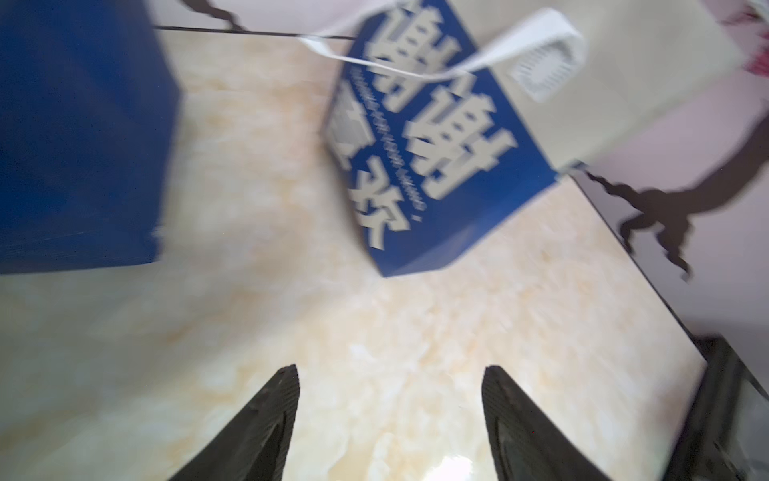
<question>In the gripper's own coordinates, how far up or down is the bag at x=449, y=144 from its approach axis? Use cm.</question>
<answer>5.3 cm up</answer>
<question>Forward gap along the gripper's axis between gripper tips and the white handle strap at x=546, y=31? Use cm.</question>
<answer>10.0 cm</answer>
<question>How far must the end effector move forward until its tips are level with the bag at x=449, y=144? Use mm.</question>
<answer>133 mm</answer>
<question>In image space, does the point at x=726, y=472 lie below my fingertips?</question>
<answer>Yes</answer>
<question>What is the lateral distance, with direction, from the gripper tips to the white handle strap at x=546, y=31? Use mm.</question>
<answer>79 mm right</answer>
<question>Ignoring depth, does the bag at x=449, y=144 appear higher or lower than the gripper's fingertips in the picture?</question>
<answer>Higher</answer>
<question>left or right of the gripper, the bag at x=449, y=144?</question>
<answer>Right</answer>
